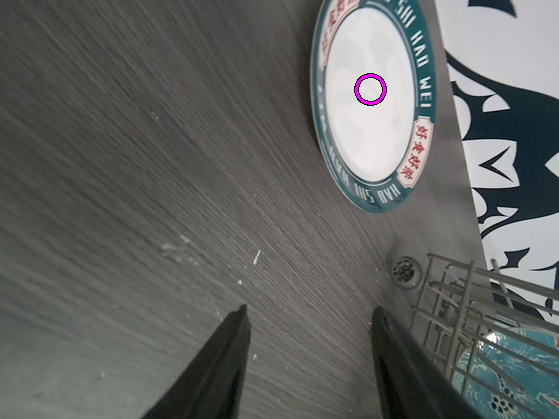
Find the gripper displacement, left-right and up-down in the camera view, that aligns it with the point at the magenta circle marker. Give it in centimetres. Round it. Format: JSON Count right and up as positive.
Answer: {"right_cm": 6, "up_cm": 5}
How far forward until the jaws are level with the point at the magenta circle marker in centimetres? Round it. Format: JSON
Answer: {"answer_cm": 19}
